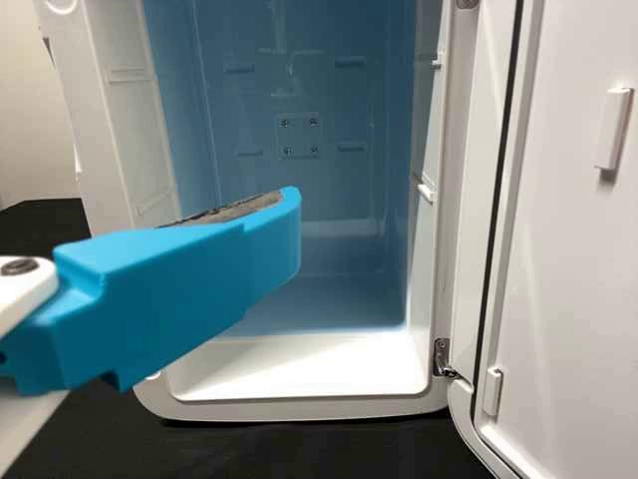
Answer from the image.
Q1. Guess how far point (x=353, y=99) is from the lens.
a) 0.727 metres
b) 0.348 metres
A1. b

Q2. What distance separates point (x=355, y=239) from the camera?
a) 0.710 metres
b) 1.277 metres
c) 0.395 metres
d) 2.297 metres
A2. c

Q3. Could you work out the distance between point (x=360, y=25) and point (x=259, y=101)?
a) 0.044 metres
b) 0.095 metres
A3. b

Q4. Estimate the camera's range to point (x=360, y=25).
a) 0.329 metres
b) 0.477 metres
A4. a

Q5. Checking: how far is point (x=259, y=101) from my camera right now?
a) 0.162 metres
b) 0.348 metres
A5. b

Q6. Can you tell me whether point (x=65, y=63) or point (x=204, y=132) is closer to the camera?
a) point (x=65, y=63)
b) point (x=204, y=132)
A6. a

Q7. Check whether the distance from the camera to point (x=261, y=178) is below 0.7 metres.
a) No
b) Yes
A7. b

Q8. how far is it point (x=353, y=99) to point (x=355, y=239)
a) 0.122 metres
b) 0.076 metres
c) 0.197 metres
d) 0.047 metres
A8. a

